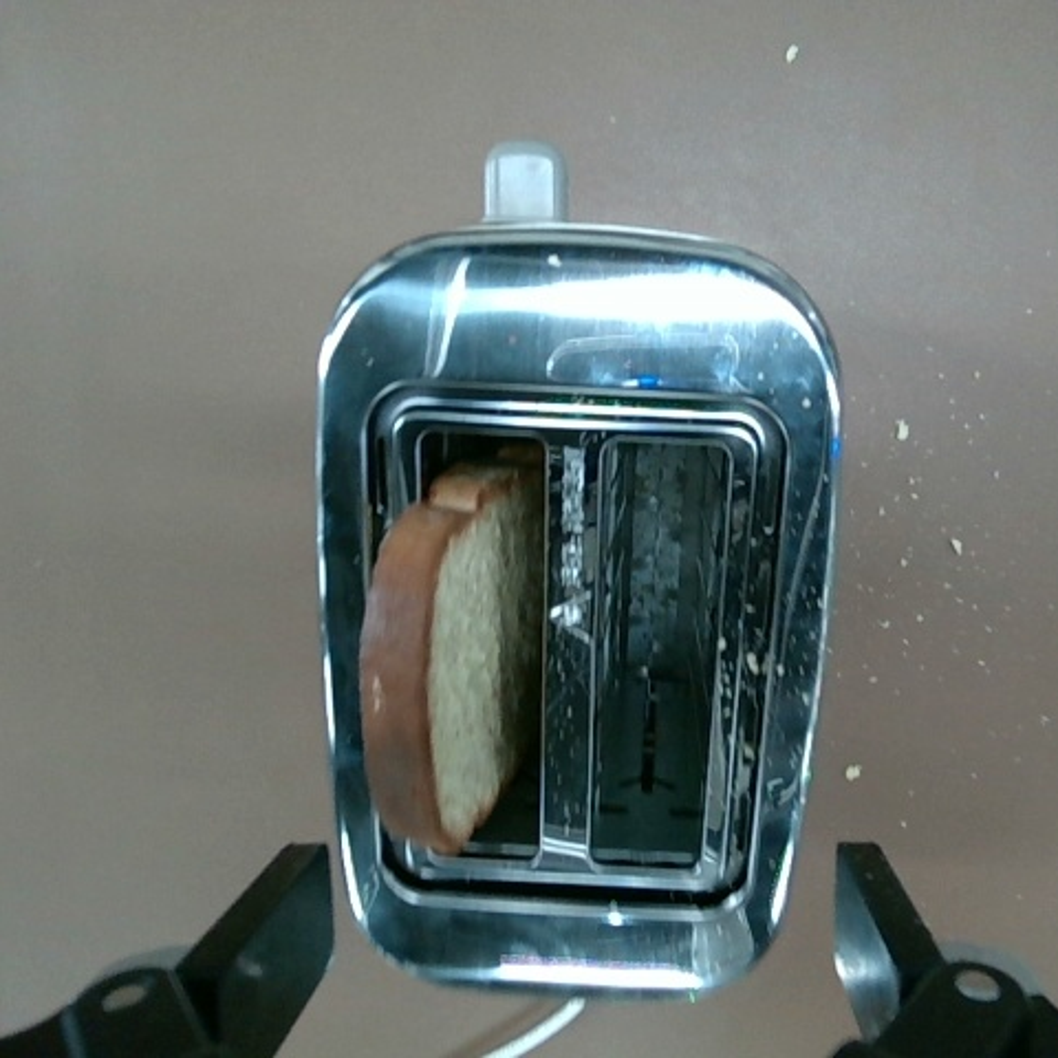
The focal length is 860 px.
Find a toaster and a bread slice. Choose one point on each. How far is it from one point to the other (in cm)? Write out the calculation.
Toaster: at (664, 362), depth ≈ 23.0 cm
Bread slice: at (452, 618), depth ≈ 22.6 cm
Gap in the image plane ≈ 8.8 cm
Depth gap = 23.0 - 22.6 = 0.4 cm
Distance = sqrt(gap in the image plane^2 + depth gap^2) = sqrt(8.8^2 + 0.4^2) = 8.8 cm
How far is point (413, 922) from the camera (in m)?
0.277
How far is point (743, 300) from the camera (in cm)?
22.7
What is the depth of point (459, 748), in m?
0.239
